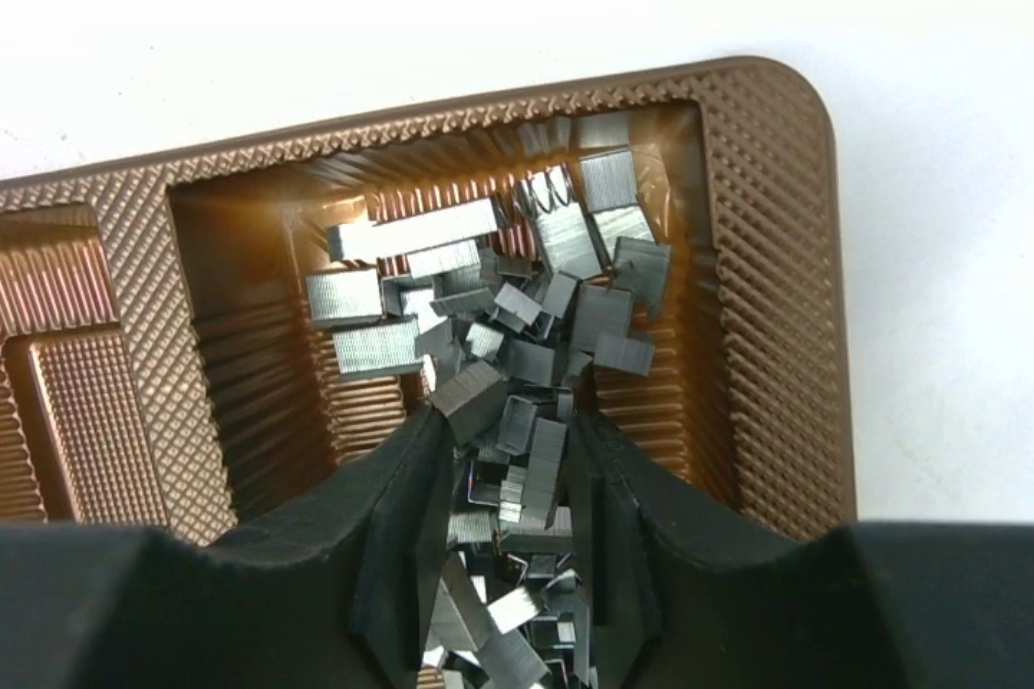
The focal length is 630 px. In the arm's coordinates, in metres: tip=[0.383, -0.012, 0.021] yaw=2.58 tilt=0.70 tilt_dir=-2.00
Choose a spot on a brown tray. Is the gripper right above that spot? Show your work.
Brown tray: pixel (170, 365)
Where the gripper would land: (510, 417)
Gap right in the image ≈ -0.062 m
Gap up in the image ≈ 0.019 m
Image right, in the arm's axes = (cos(yaw), sin(yaw)) = (cos(2.58), sin(2.58)) = (-0.846, 0.533)
Image up, in the arm's axes = (-sin(yaw), cos(yaw)) = (-0.533, -0.846)
Move = gap right × image right + gap up × image up = -0.062 × (-0.846, 0.533) + 0.019 × (-0.533, -0.846) = (0.042, -0.049) m
Goal = tip + move = (0.383, -0.012) + (0.042, -0.049) = (0.425, -0.061) m
Distance to move = √(0.042² + (-0.049)²) = 0.065 m
Lined up (within 0.02 m)? 0.065 ≥ 0.02, so no
